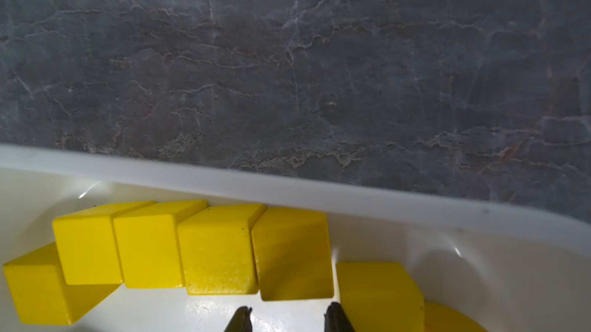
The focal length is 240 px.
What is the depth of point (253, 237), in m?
0.097
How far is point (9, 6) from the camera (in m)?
0.133
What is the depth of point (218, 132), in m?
0.125
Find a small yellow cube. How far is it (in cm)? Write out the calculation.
Pixel: (214, 232)
Endpoints: (180, 250), (252, 249)
Size in pixels = √((252 − 180)² + (250 − 249)²) = 72 px
Physical size ≈ 3.1 cm
Depth = focal length × physical size ÷ size in pixels = 240 × 3.1 ÷ 72 = 10.3 cm
